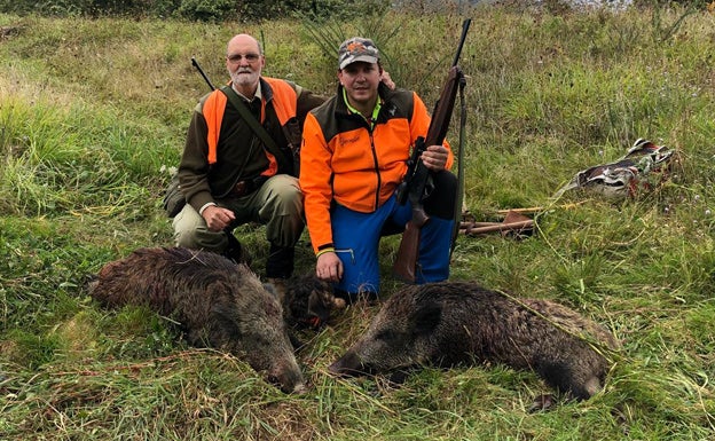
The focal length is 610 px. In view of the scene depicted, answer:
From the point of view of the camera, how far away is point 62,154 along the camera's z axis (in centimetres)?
646

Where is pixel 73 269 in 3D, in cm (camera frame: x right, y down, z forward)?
(-203, 35, 436)

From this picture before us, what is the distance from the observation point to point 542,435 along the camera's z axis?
2.86 meters

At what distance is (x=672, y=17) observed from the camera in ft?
29.2

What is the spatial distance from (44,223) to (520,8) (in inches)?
316

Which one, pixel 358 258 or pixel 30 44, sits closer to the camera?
pixel 358 258

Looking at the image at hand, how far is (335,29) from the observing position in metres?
9.68

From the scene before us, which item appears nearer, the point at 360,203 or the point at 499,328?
the point at 499,328

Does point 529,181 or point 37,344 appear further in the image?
point 529,181

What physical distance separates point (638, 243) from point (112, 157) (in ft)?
17.4

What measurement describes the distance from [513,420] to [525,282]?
1.48 m

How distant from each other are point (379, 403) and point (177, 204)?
2.58 m

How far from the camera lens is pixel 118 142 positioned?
6.84 m

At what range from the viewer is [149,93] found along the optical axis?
955cm

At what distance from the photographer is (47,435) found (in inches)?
113

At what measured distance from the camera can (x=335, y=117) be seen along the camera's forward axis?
4383 millimetres

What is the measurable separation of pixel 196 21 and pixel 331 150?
42.0 feet

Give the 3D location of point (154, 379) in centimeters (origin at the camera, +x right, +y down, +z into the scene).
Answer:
(-108, 84, 322)

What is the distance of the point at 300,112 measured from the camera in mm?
5074

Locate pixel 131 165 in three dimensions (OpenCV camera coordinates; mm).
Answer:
(-2445, -594, 6586)

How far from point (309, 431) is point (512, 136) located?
15.5ft

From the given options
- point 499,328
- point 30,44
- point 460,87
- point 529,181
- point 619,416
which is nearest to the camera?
point 619,416

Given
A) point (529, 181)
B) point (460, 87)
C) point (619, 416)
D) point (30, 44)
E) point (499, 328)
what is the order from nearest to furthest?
point (619, 416)
point (499, 328)
point (460, 87)
point (529, 181)
point (30, 44)
